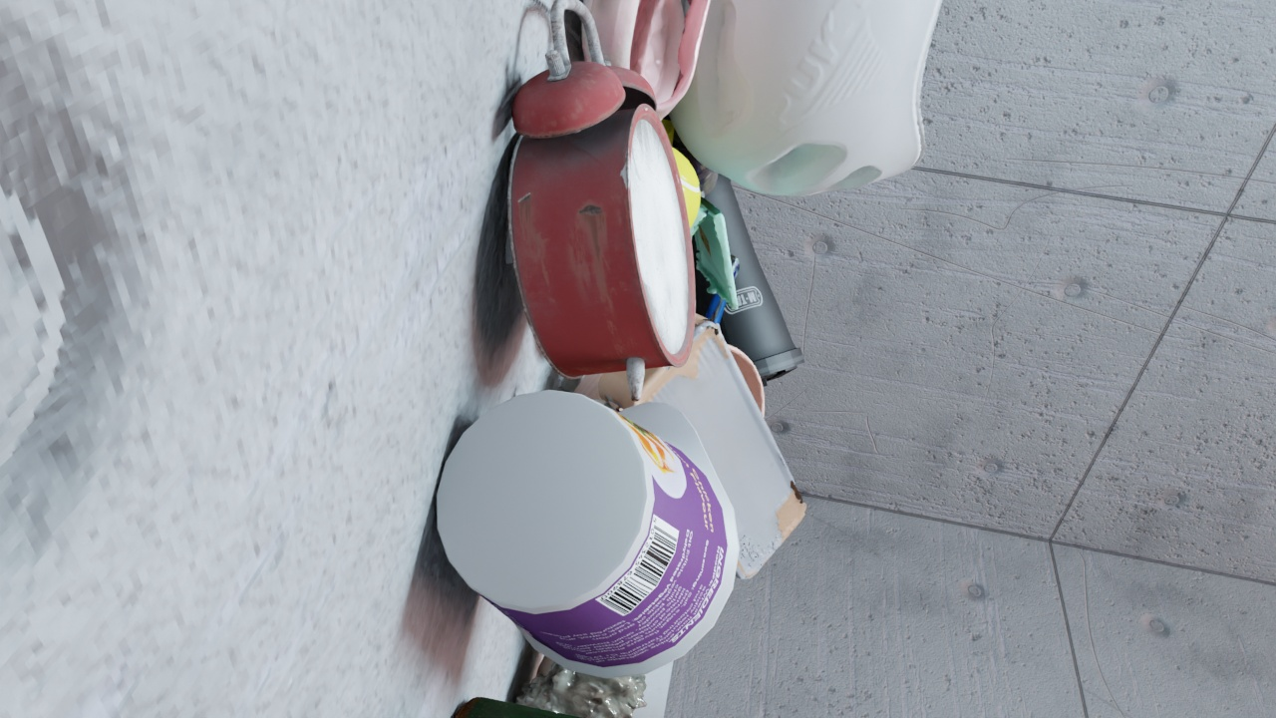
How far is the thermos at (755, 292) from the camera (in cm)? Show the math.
Edges: (704, 185), (783, 374)
Physical span parallel to the image plane ≈ 20.9 cm
Span in the image = √((783 - 704)² + (374 - 185)²) = 205 px
Focal length ≈ 910 px
Distance = focal length · physical span / span in the image = 910 · 20.9 / 205 = 92.8 cm
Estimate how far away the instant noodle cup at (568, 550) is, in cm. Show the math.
Edges: (437, 531), (736, 531)
Physical span parallel to the image plane ≈ 12.8 cm
Span in the image = 736 - 437 = 299 px
Distance = focal length · physical span / span in the image = 910 · 12.8 / 299 = 39.0 cm
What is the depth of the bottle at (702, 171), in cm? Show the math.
Edges: (666, 117), (711, 192)
Physical span parallel to the image plane ≈ 7.8 cm
Span in the image = √((711 - 666)² + (192 - 117)²) = 87 px
Distance = focal length · physical span / span in the image = 910 · 7.8 / 87 = 81.6 cm
